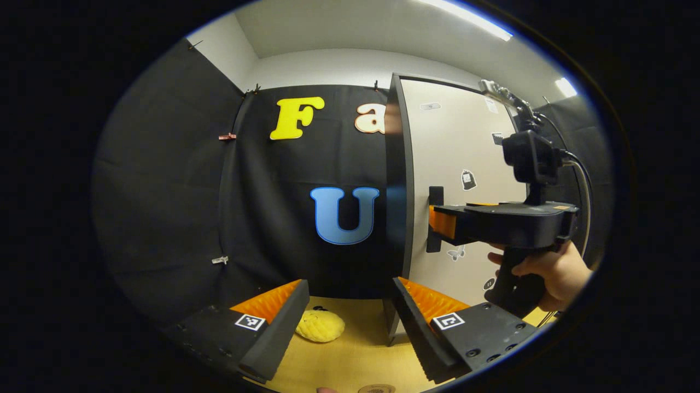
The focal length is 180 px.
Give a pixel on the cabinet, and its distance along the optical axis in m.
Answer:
[465, 136], 0.330 m

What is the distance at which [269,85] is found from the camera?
812mm

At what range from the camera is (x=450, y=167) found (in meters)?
0.332

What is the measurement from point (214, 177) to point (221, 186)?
0.066 metres

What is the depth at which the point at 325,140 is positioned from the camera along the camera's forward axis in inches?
31.68

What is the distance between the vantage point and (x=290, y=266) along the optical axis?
0.782 m

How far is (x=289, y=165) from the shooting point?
2.602ft

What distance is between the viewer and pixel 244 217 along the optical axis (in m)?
0.762

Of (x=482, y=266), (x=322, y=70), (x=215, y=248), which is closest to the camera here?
(x=482, y=266)

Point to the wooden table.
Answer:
(355,349)

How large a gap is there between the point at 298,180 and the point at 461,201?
0.680 meters

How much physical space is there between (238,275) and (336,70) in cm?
149.6

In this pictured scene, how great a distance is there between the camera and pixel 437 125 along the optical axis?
1.107 ft

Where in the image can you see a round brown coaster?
(376, 388)

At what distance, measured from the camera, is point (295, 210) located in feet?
2.587

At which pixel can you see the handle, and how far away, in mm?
[435, 243], 319 mm

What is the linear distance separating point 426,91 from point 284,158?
69.2cm

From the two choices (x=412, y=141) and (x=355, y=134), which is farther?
(x=355, y=134)

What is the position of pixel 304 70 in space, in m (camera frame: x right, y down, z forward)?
(-0.290, -0.964, 0.829)

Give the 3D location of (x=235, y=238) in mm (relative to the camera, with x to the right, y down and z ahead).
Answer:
(-571, 233, 737)

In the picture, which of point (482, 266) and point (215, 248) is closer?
point (482, 266)
